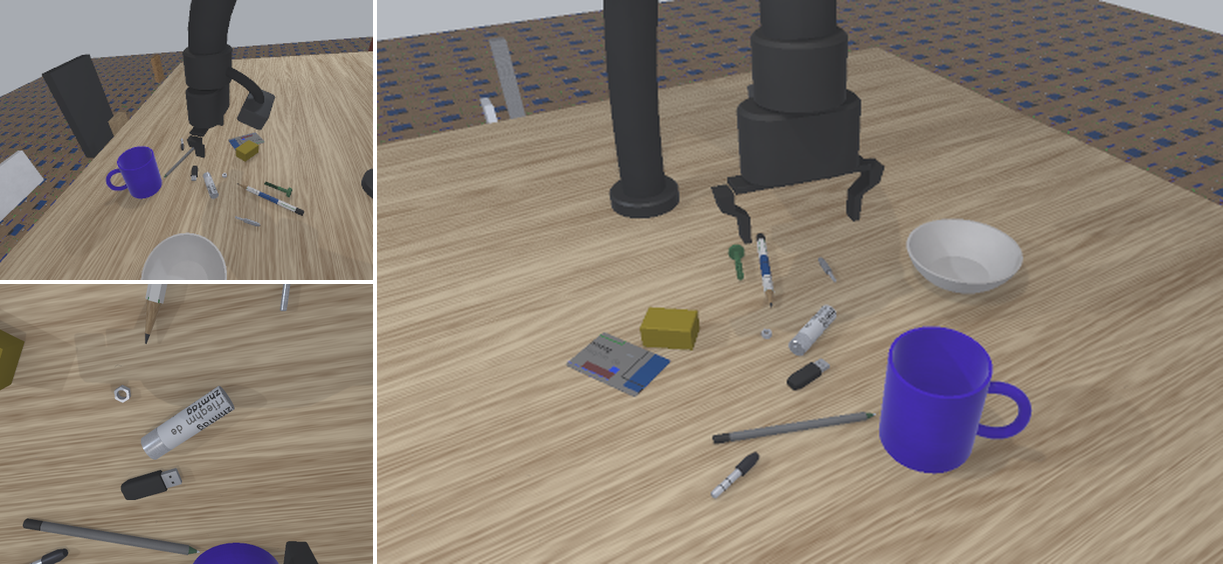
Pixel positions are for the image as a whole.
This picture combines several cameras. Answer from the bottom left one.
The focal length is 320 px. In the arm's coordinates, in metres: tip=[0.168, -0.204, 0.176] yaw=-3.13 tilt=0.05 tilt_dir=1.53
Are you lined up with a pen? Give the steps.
Pen: at (108, 537)
Where the gripper would land: (169, 409)
Error right in the image: about -0.051 m
Error up in the image: about -0.109 m
Image right, in the arm's axes = (cos(yaw), sin(yaw)) = (cos(-3.13), sin(-3.13)) = (-1.000, -0.012)
Image up, in the arm's axes = (-sin(yaw), cos(yaw)) = (0.012, -1.000)
Move = error right * image right + error up * image up = -0.051 * (-1.000, -0.012) + (-0.109) * (0.012, -1.000) = (0.050, 0.110) m
New position = tip + move = (0.168, -0.204) + (0.050, 0.110) = (0.218, -0.094) m
Distance to move = sqrt(0.050^2 + 0.110^2) = 0.121 m
Lined up (within 0.02 m)? 0.121 >= 0.02, so no
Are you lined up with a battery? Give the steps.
Battery: at (187, 422)
Where the gripper would land: (169, 409)
Error right in the image: about 0.014 m
Error up in the image: about -0.003 m
Image right, in the arm's axes = (cos(yaw), sin(yaw)) = (cos(-3.13), sin(-3.13)) = (-1.000, -0.012)
Image up, in the arm's axes = (-sin(yaw), cos(yaw)) = (0.012, -1.000)
Move = error right * image right + error up * image up = 0.014 * (-1.000, -0.012) + (-0.003) * (0.012, -1.000) = (-0.014, 0.003) m
New position = tip + move = (0.168, -0.204) + (-0.014, 0.003) = (0.154, -0.201) m
Distance to move = sqrt((-0.014)^2 + 0.003^2) = 0.014 m
Lined up (within 0.02 m)? 0.014 < 0.02, so yes
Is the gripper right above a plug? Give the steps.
Plug: at (150, 484)
Where the gripper would land: (169, 409)
Error right in the image: about -0.014 m
Error up in the image: about -0.056 m
Image right, in the arm's axes = (cos(yaw), sin(yaw)) = (cos(-3.13), sin(-3.13)) = (-1.000, -0.012)
Image up, in the arm's axes = (-sin(yaw), cos(yaw)) = (0.012, -1.000)
Move = error right * image right + error up * image up = -0.014 * (-1.000, -0.012) + (-0.056) * (0.012, -1.000) = (0.013, 0.056) m
New position = tip + move = (0.168, -0.204) + (0.013, 0.056) = (0.181, -0.148) m
Distance to move = sqrt(0.013^2 + 0.056^2) = 0.057 m
Lined up (within 0.02 m)? 0.057 >= 0.02, so no
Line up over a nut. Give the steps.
Nut: at (119, 396)
Where the gripper would land: (169, 409)
Error right in the image: about -0.033 m
Error up in the image: about 0.008 m
Image right, in the arm's axes = (cos(yaw), sin(yaw)) = (cos(-3.13), sin(-3.13)) = (-1.000, -0.012)
Image up, in the arm's axes = (-sin(yaw), cos(yaw)) = (0.012, -1.000)
Move = error right * image right + error up * image up = -0.033 * (-1.000, -0.012) + 0.008 * (0.012, -1.000) = (0.033, -0.008) m
New position = tip + move = (0.168, -0.204) + (0.033, -0.008) = (0.201, -0.212) m
Distance to move = sqrt(0.033^2 + (-0.008)^2) = 0.034 m
Already lined up (within 0.02 m)? 0.034 >= 0.02, so no
